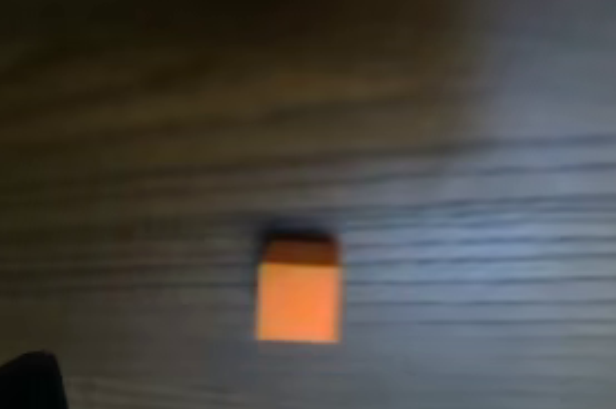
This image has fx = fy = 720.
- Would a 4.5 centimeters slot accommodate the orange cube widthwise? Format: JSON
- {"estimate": true}
